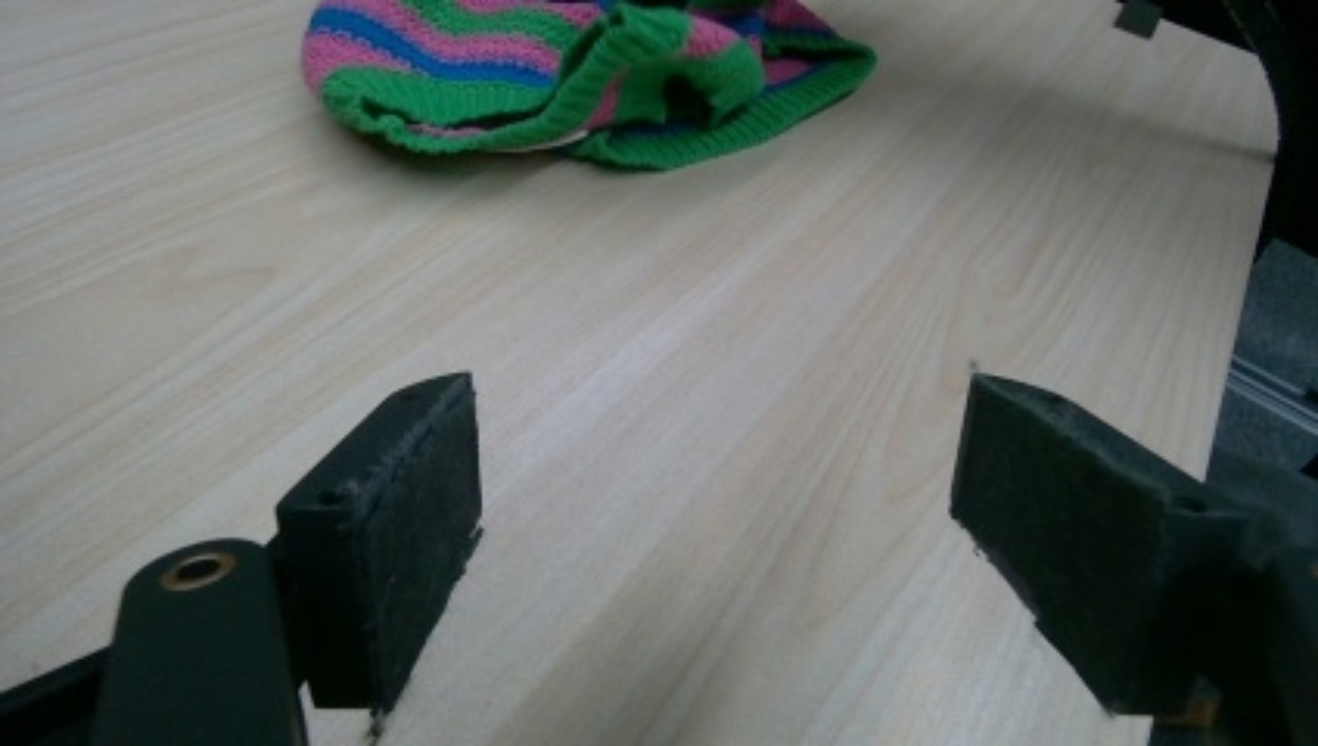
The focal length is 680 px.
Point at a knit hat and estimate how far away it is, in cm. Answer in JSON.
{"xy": [657, 85], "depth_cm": 22.7}
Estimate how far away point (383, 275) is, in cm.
19.1
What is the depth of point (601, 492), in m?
0.160
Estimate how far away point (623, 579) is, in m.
0.148
